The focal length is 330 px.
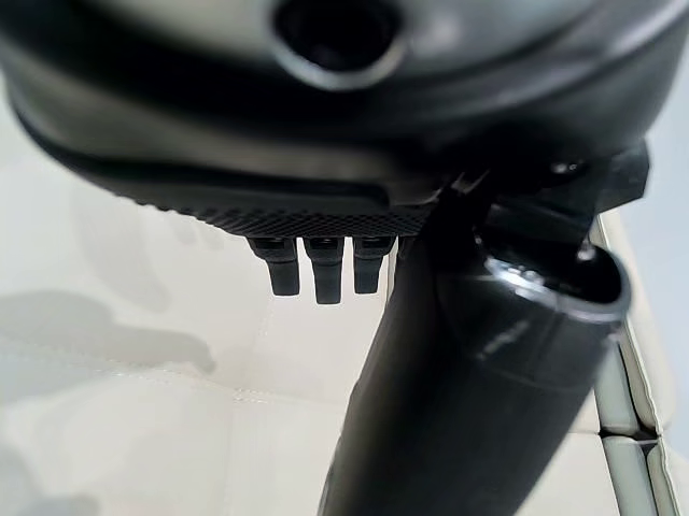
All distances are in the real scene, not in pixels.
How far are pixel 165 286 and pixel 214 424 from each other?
0.114 m

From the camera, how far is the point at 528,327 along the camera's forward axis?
59 mm

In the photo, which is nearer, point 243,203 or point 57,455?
point 243,203

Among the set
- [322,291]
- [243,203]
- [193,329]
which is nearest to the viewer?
[243,203]

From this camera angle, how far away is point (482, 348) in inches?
2.43

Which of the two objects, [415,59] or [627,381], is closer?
[415,59]

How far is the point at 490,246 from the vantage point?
0.064m

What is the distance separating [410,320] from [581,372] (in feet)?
0.111

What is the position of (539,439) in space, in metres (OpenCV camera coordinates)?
(0.038, 0.035, 0.068)

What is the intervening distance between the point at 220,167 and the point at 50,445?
22.9 cm

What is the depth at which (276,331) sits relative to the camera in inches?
12.21

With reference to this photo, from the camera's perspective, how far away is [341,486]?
0.086m

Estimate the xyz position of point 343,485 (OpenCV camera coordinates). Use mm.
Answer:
(-4, 56, 86)

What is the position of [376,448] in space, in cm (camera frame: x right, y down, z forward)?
(0.4, 4.2, 7.7)

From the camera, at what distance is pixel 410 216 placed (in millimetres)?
81

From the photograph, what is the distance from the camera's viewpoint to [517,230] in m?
0.062

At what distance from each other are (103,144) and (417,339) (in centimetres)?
6.8

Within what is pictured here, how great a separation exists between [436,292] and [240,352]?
0.835ft

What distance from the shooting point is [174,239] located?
0.249 meters

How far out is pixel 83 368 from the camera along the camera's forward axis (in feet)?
0.658

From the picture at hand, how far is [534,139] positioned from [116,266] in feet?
0.835

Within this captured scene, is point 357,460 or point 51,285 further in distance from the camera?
point 51,285

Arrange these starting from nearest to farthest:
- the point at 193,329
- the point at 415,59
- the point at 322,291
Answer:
the point at 415,59 → the point at 322,291 → the point at 193,329
